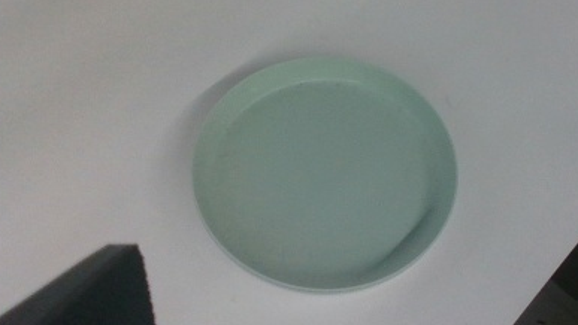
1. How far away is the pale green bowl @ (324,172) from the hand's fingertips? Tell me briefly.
Distance from the claw tips to the pale green bowl @ (324,172) is estimated at 385 mm.
